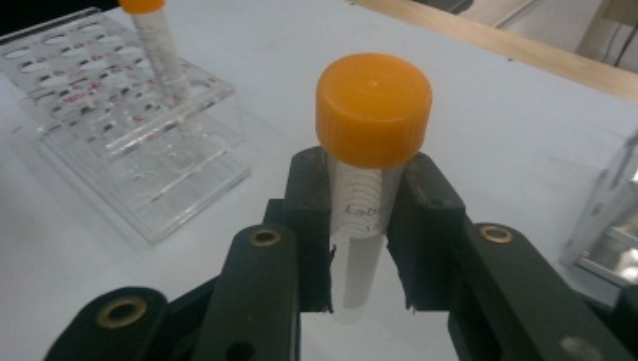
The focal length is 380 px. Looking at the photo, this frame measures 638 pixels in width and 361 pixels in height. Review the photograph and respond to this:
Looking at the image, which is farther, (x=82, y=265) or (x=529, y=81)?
(x=529, y=81)

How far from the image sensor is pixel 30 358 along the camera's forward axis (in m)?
0.186

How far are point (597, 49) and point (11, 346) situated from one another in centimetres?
166.8

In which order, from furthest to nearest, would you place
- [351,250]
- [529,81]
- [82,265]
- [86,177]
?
1. [529,81]
2. [86,177]
3. [82,265]
4. [351,250]

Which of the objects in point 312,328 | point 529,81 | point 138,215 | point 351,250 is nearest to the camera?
point 351,250

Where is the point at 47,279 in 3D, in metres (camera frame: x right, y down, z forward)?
(-0.151, 0.056, 0.215)

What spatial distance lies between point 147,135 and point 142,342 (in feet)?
0.519

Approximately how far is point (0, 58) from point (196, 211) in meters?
0.154

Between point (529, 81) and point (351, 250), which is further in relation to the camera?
point (529, 81)

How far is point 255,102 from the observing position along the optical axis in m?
0.326

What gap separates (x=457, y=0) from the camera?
69.31 inches

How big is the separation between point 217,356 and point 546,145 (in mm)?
308

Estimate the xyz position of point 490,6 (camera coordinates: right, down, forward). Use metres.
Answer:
(0.960, -0.975, 2.082)

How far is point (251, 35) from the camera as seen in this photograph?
16.03 inches

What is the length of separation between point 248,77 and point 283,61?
41mm

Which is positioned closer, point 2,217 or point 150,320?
point 150,320

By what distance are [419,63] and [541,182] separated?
0.169 m

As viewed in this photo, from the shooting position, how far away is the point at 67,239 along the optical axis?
0.232 m

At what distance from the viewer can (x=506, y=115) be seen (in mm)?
311

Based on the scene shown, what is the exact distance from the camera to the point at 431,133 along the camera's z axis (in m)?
0.297

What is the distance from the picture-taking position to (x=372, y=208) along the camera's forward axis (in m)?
0.080

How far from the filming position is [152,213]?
9.52 inches

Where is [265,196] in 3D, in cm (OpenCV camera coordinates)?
(-3.5, 1.1, 25.5)
